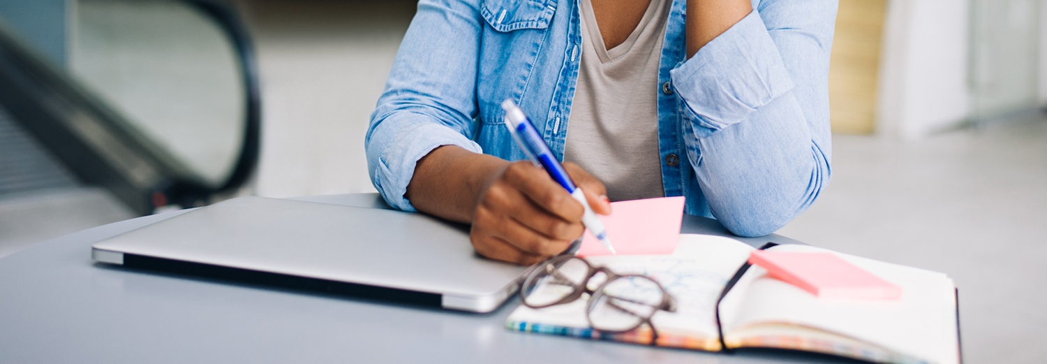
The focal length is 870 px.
**Question:** What's the spatial distance between the closed laptop lid at (324, 250) and the blue pen at (550, 165)?
**Answer:** The distance is about 0.177 m.

**Question:** Judge whether the blue pen lies more than 0.3 m away from the camera. Answer yes or no.
**Answer:** Yes.

**Question:** The pink sticky note on book at (825, 275) and the eyeglasses at (603, 299): distance?
**Answer:** Around 0.149 m, point to point.

**Question:** Please tell me whether the pink sticky note on book at (825, 275) or point (781, 209) is farther from the camera.
**Answer:** I'd go with point (781, 209).

**Question:** What's the distance between point (781, 209) and point (500, 257)?
**Answer:** Just about 0.319 m.

